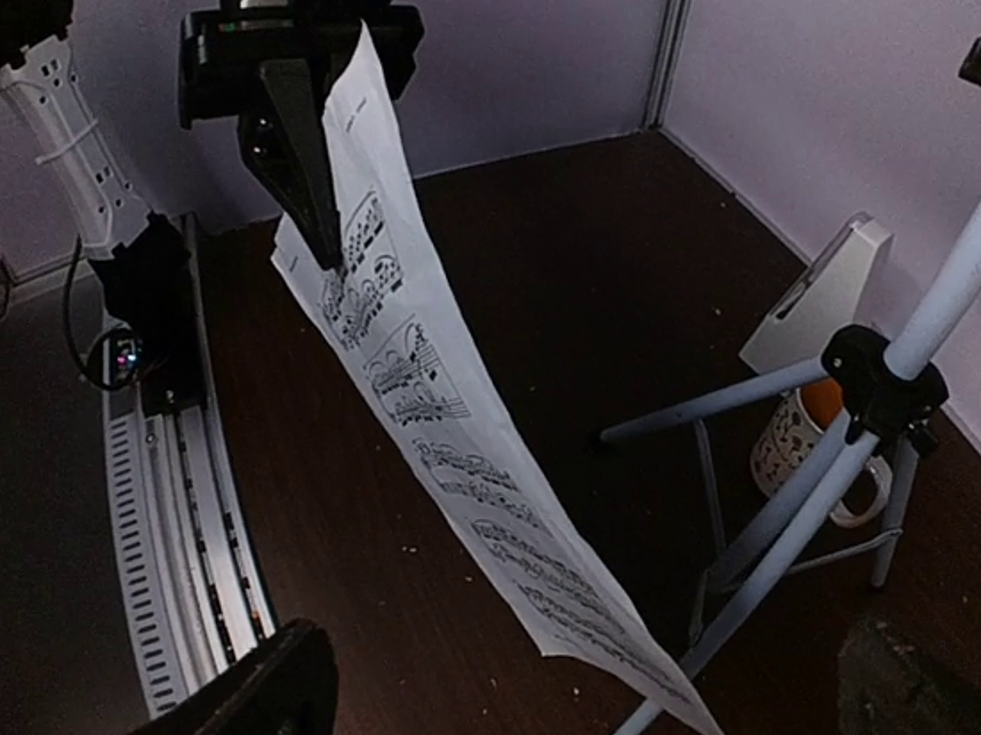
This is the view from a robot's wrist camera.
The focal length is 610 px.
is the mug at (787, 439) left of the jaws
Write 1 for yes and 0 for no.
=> 0
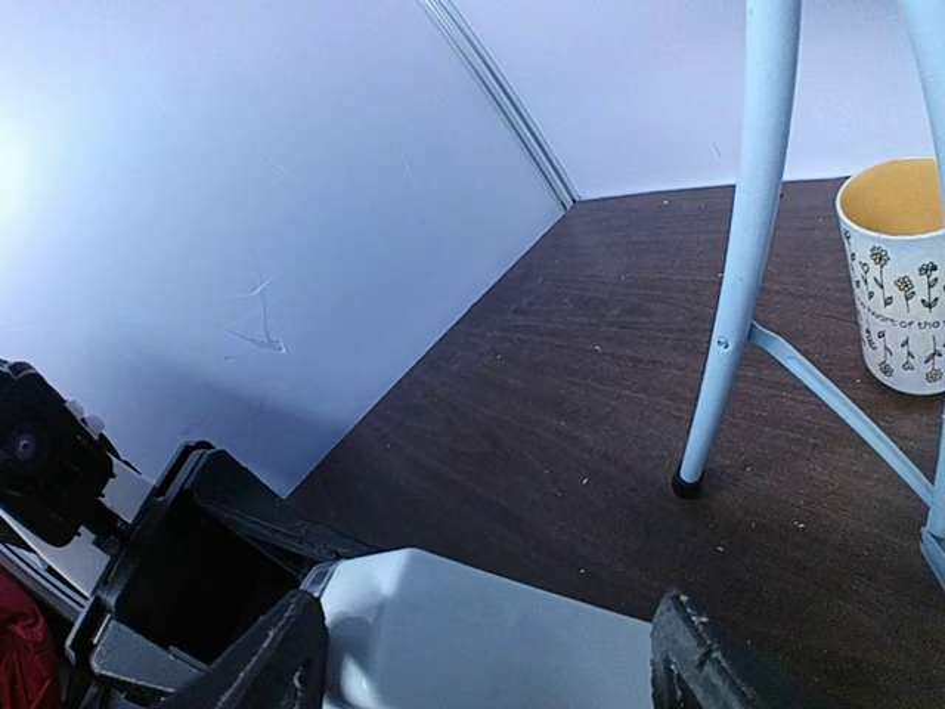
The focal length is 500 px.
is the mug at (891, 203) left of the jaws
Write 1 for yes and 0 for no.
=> 0
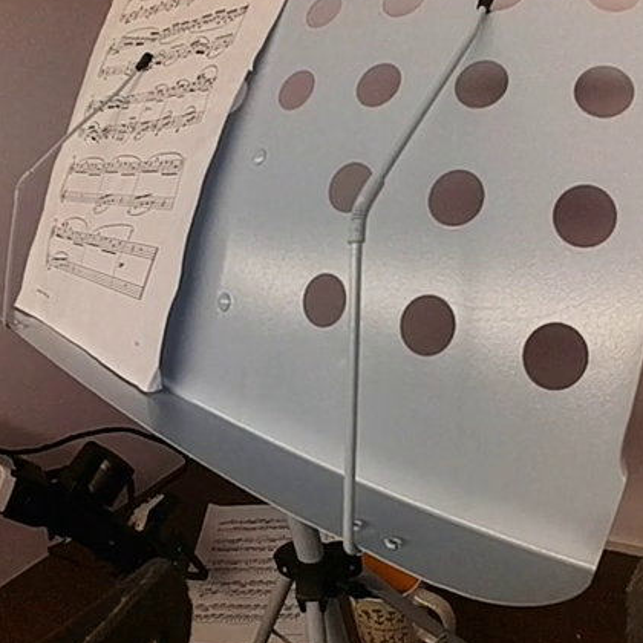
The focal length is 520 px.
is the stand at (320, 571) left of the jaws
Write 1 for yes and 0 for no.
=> 1
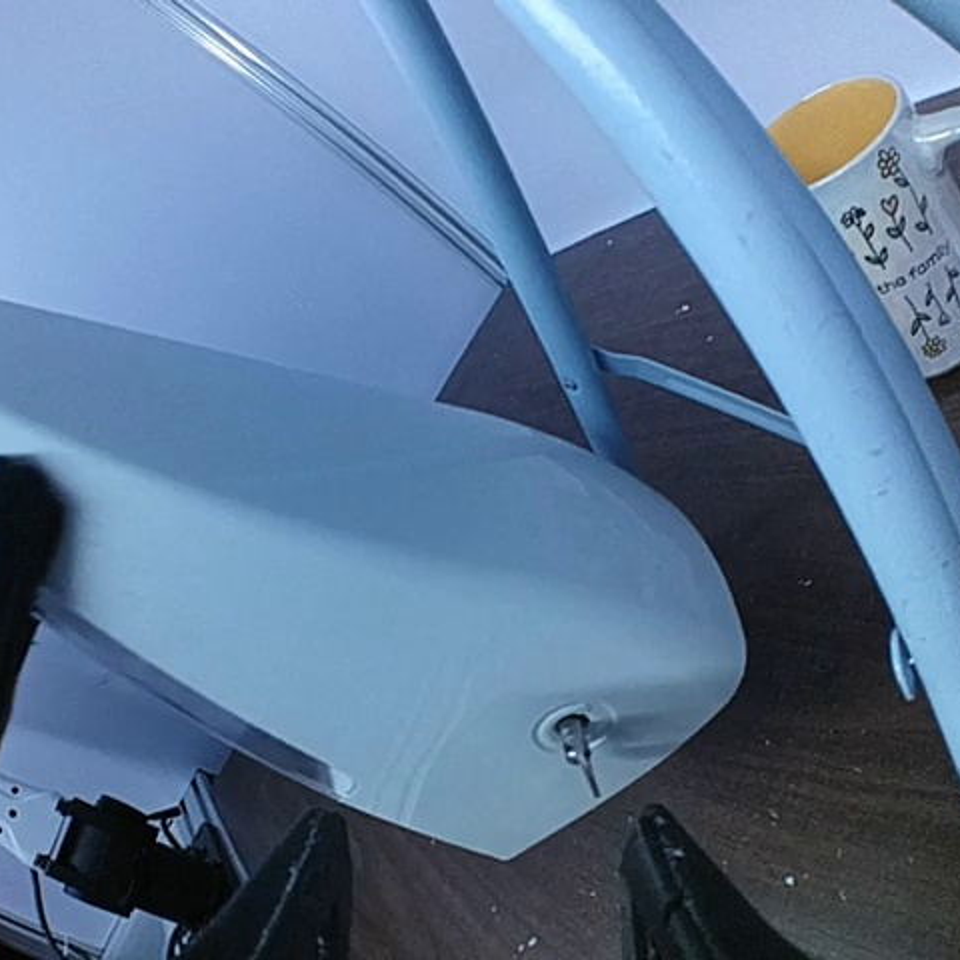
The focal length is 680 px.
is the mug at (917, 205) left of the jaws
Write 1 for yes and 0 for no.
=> 0
